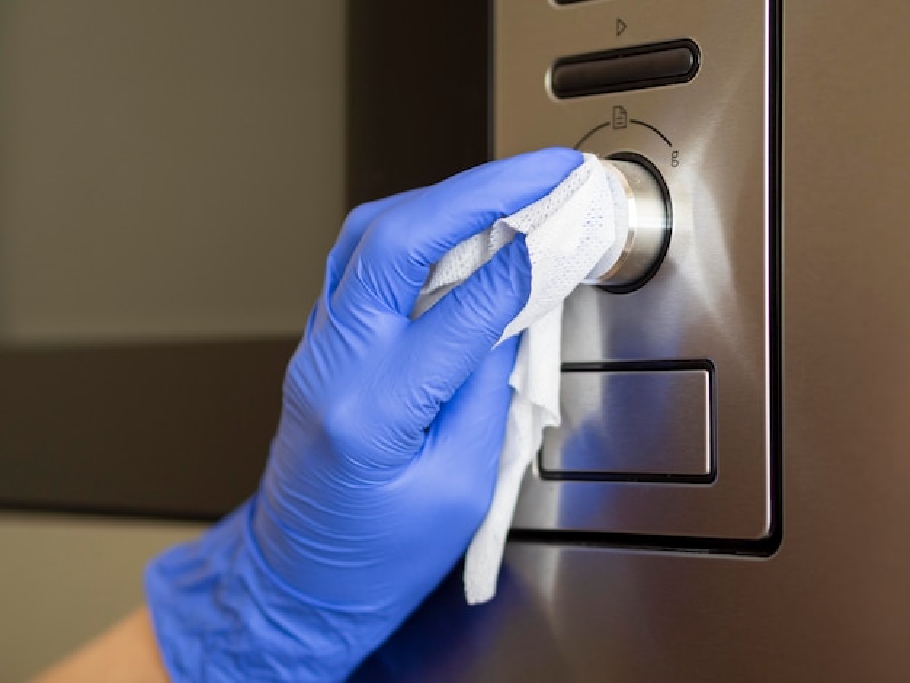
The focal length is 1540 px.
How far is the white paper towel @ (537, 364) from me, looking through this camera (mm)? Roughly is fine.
551mm
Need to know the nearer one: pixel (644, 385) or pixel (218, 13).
pixel (644, 385)
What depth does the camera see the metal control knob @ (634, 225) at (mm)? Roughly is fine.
526mm
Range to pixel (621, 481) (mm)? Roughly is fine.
546mm
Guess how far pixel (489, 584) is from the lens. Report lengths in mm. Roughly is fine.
568mm
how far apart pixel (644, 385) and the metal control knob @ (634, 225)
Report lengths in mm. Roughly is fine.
57mm
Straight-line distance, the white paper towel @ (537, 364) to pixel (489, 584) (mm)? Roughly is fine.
85mm
